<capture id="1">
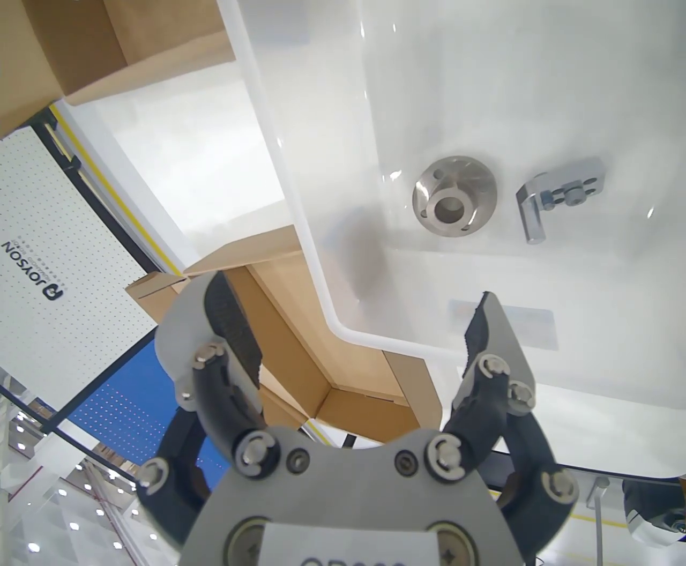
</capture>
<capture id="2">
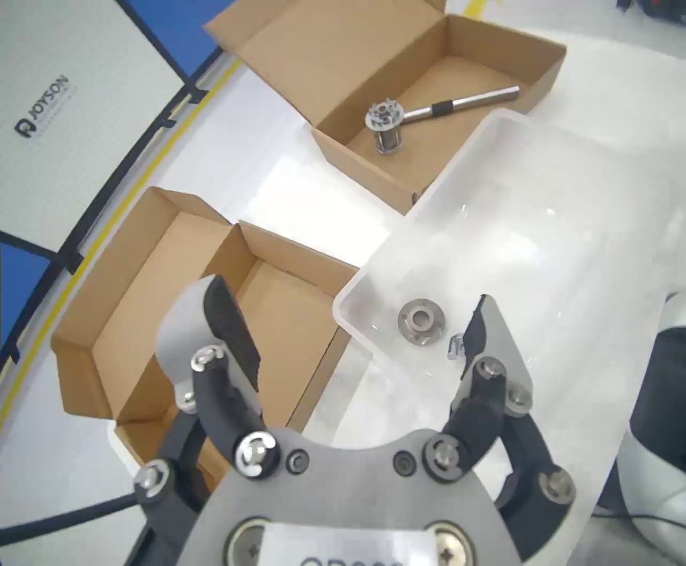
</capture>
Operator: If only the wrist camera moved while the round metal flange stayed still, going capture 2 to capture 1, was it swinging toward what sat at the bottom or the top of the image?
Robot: the bottom
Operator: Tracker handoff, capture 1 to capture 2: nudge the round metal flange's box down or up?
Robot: down
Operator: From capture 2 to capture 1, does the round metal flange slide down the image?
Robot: no
